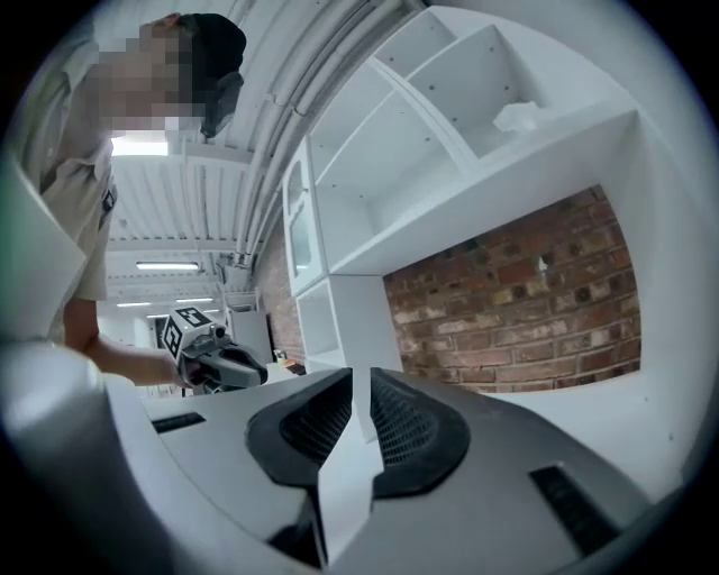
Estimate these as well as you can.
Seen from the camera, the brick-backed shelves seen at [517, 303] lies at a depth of 371 mm.
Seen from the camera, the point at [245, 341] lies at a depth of 2042 mm.
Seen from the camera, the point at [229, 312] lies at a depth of 2035 mm.
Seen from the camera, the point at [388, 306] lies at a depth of 594 mm.
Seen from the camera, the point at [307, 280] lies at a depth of 543 mm.
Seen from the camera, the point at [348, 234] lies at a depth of 560 mm.
